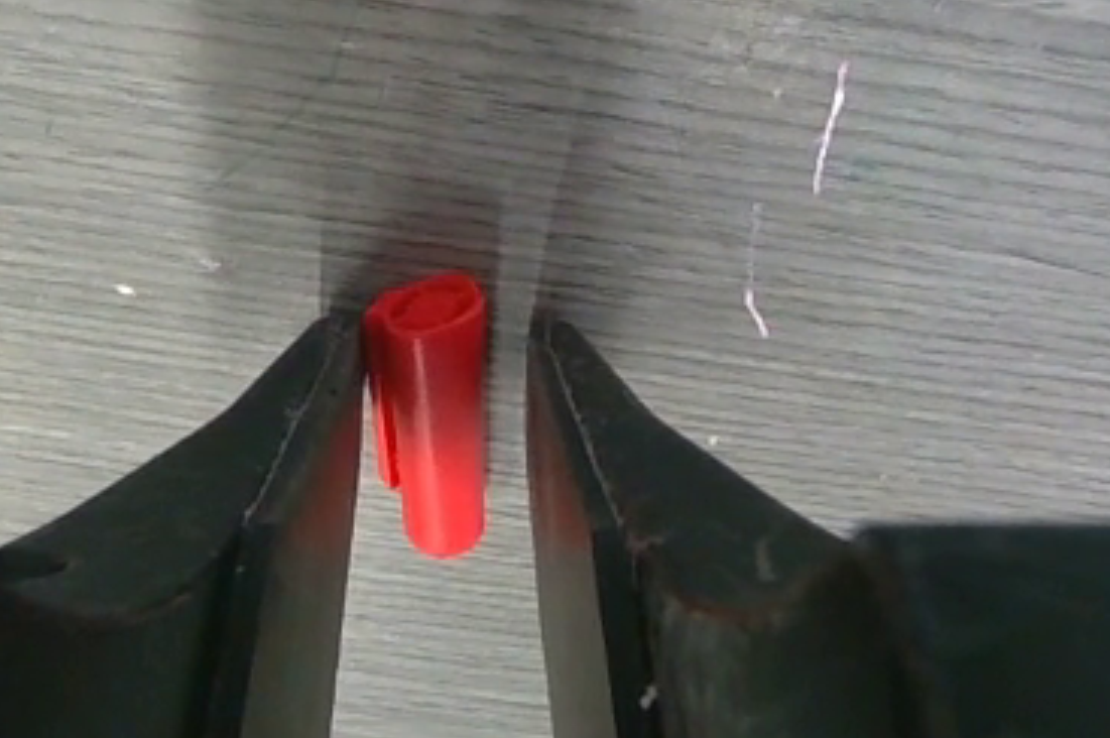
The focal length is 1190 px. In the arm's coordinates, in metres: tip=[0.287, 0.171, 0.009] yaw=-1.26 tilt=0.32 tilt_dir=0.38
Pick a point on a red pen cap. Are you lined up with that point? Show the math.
Red pen cap: pixel (430, 322)
Going straight down, the gripper lands at: (441, 340)
Error right in the picture ≈ 0.000 m
Error up in the picture ≈ 0.009 m
Picture right, in the arm's axes = (cos(yaw), sin(yaw)) = (cos(-1.26), sin(-1.26)) = (0.306, -0.952)
Picture up, in the arm's axes = (-sin(yaw), cos(yaw)) = (0.952, 0.306)
Move = error right × picture right + error up × picture up = 0.000 × (0.306, -0.952) + 0.009 × (0.952, 0.306) = (0.009, 0.003) m
Goal = tip + move = (0.287, 0.171) + (0.009, 0.003) = (0.296, 0.174) m
Length of the move = √(0.009² + 0.003²) = 0.009 m
Lined up (within 0.02 m)? 0.009 < 0.02, so yes
